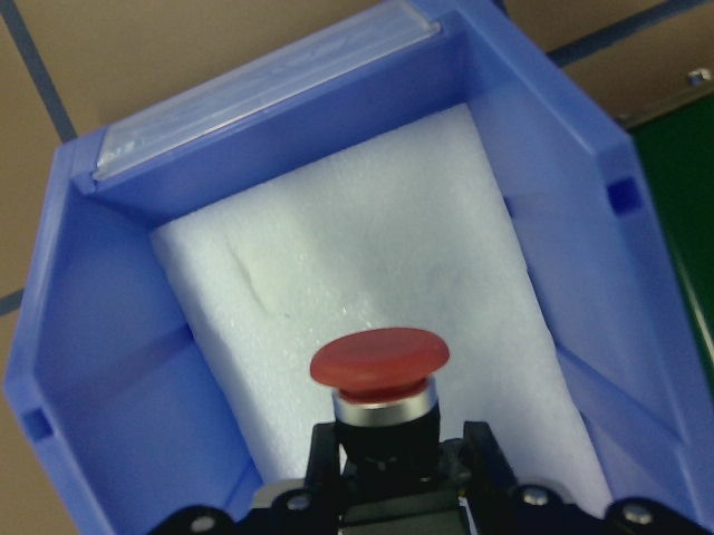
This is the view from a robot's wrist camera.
Does the spot at pixel column 111, row 340 fall at a range of less than 30 cm from the camera?
Yep.

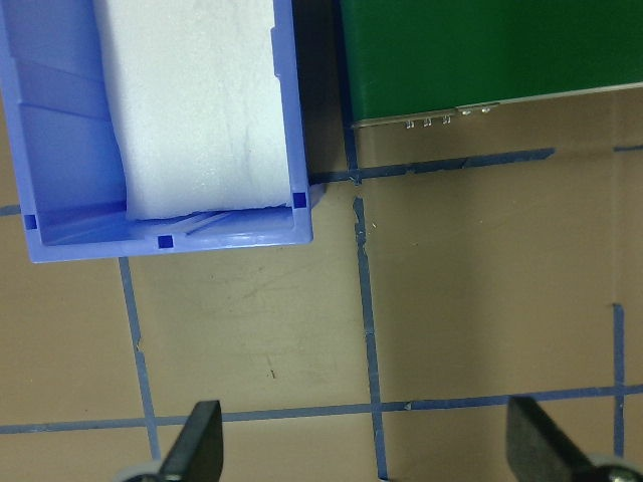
Does the spot at pixel column 323, row 277 fall at a range of less than 30 cm from the camera?
Nope.

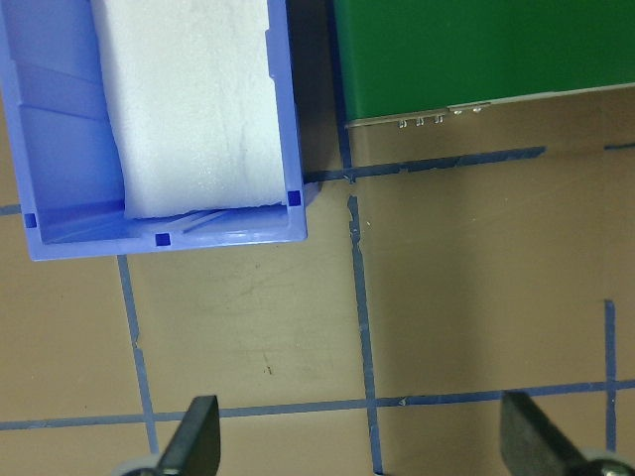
Does the spot at pixel column 260, row 66 fall at a range of less than 16 cm from the camera?
Nope.

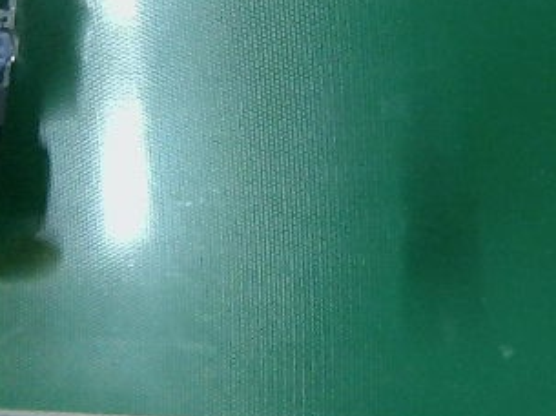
Does the spot at pixel column 462, row 214 fall at a range of less than 11 cm from the camera?
Nope.

